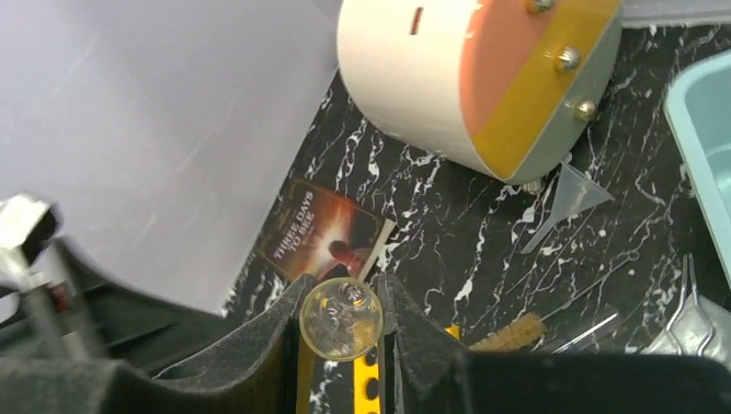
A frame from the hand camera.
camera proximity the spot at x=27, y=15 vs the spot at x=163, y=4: spot at x=27, y=15
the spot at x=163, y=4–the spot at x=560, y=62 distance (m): 0.532
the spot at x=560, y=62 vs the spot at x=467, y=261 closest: spot at x=560, y=62
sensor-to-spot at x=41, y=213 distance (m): 0.315
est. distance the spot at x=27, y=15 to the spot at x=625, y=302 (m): 0.715
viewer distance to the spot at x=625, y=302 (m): 0.436
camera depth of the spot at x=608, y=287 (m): 0.450
